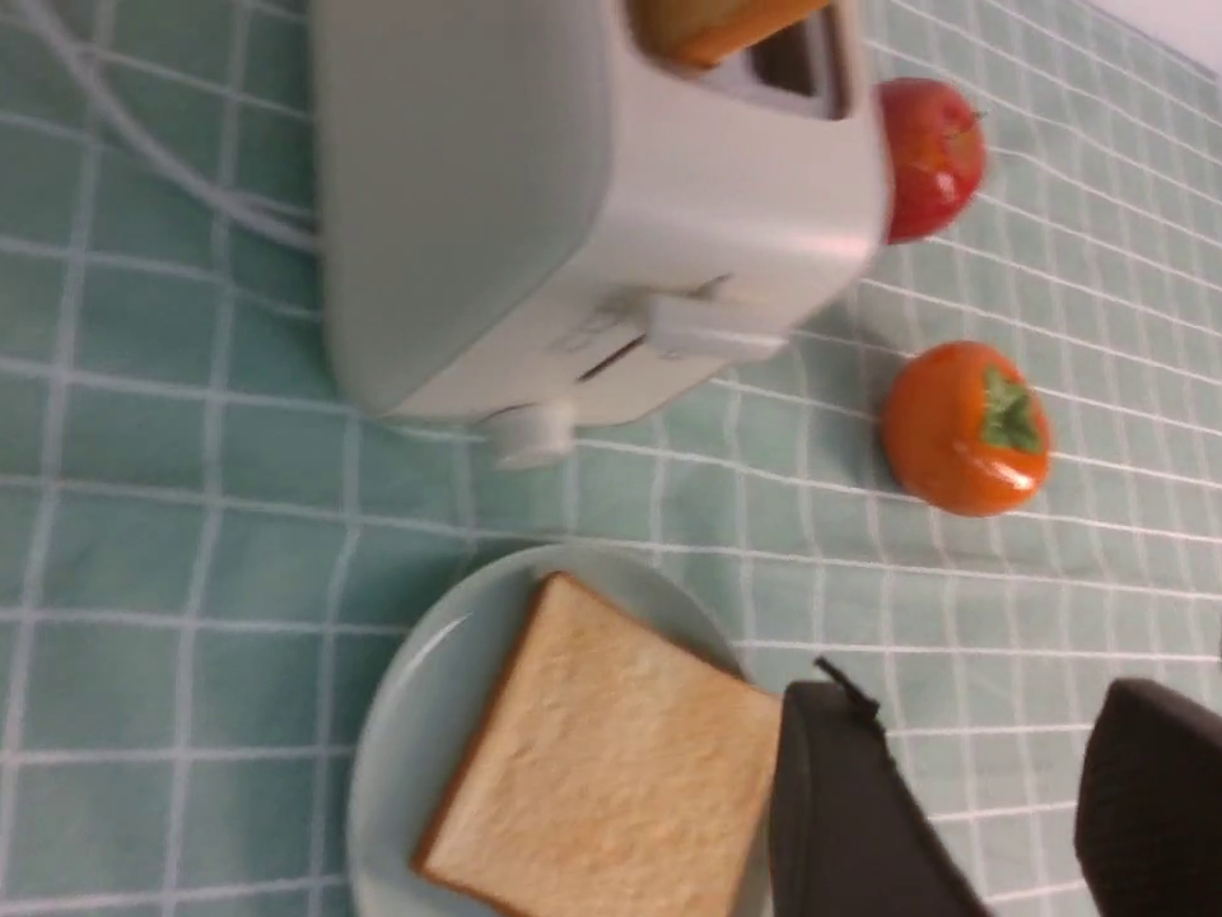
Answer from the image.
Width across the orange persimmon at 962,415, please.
7.4 centimetres
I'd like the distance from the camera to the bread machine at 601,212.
29.9 centimetres
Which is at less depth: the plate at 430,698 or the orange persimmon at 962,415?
The plate
